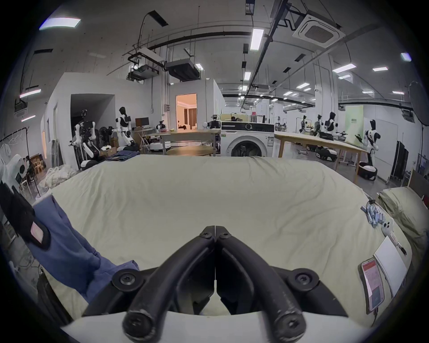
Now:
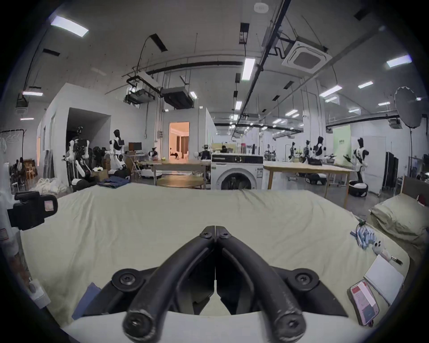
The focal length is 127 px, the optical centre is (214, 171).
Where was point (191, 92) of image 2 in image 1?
[197, 64]
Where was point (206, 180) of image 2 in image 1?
[216, 149]
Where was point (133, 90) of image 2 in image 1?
[136, 67]
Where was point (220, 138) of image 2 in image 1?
[229, 109]
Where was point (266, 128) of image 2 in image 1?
[276, 100]
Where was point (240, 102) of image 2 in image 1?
[249, 73]
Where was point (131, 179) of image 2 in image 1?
[139, 152]
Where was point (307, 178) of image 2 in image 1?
[317, 153]
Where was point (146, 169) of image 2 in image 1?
[154, 142]
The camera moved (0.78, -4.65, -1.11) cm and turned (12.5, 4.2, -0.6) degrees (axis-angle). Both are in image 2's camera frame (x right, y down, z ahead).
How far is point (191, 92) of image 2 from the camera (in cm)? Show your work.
Same point in image 1: (197, 64)
Lens distortion: too large to triangulate
Estimated depth: about 733.8 cm
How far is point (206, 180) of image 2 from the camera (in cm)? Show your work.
Same point in image 1: (216, 149)
Lens distortion: small
With the camera's turn undone = (216, 149) rotated by (-12.5, -4.2, 0.6) degrees = (207, 177)
Disparity in y = 177 - 180 = -3 px, too small to triangulate
Estimated depth: about 174.8 cm
